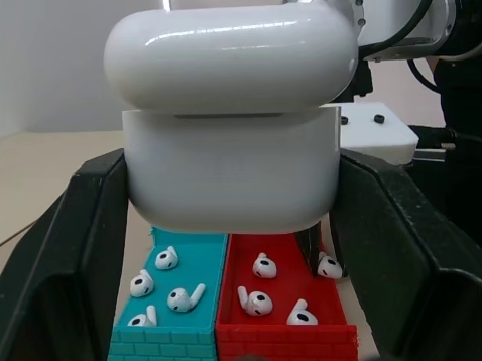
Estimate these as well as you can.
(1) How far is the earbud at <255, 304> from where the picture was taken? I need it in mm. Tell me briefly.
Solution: Approximately 260 mm.
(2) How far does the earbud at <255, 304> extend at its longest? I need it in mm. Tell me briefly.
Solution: Around 23 mm long.
